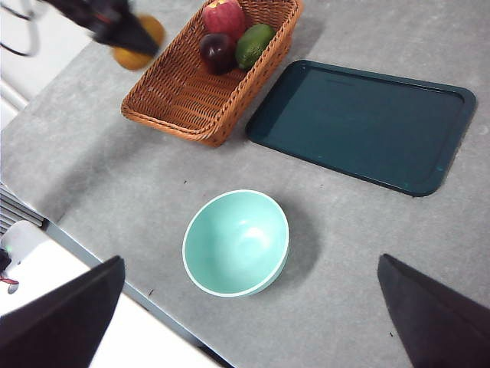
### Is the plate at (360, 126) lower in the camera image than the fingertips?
no

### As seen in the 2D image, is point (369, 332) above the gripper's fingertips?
no

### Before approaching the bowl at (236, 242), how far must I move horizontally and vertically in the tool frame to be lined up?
0.7 inches left and 5.8 inches down

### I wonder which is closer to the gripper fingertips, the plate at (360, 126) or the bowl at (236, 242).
bowl

